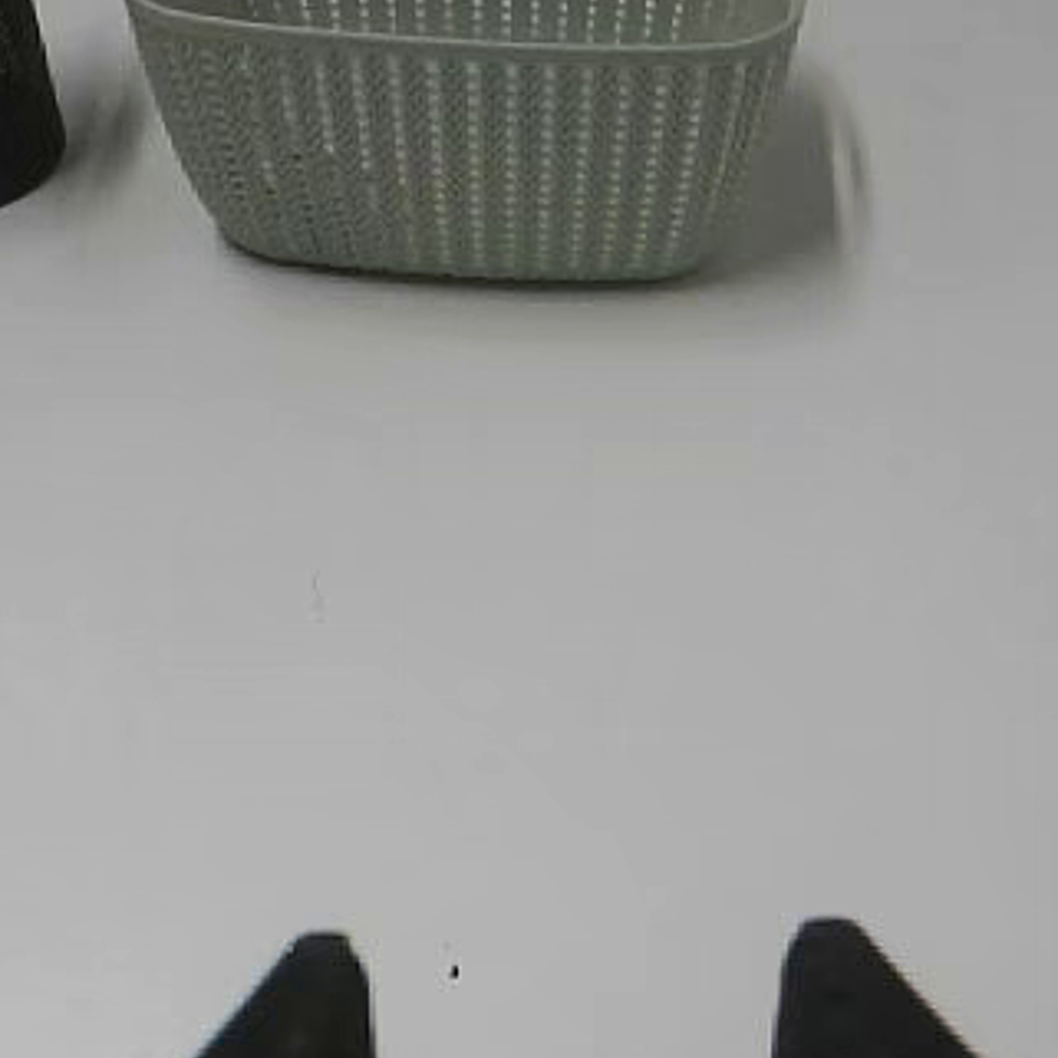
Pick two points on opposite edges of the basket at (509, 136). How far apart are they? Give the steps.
True size ≈ 17.3 cm
Edge pixels: (173, 135), (759, 135)
Size in pixels = 759 − 173 = 586 px
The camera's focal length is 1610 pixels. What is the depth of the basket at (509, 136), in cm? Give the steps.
Distance = focal length × true size / size in pixels = 1610 × 17.3 / 586 = 47.5 cm
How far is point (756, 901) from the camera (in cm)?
38.1
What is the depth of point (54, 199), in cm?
53.6
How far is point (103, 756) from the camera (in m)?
0.401
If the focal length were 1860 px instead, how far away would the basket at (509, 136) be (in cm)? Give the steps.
Distance = focal length × true size / size in pixels = 1860 × 17.3 / 586 = 54.9 cm
